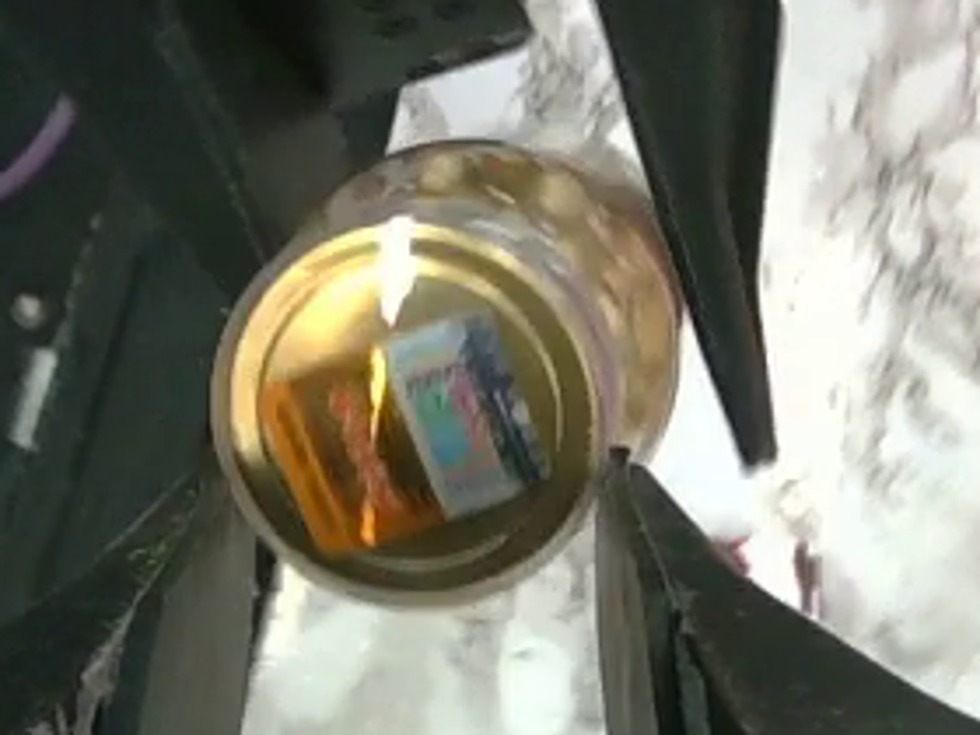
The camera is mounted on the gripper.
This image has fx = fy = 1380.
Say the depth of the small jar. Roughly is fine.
134 mm
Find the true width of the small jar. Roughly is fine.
38 mm
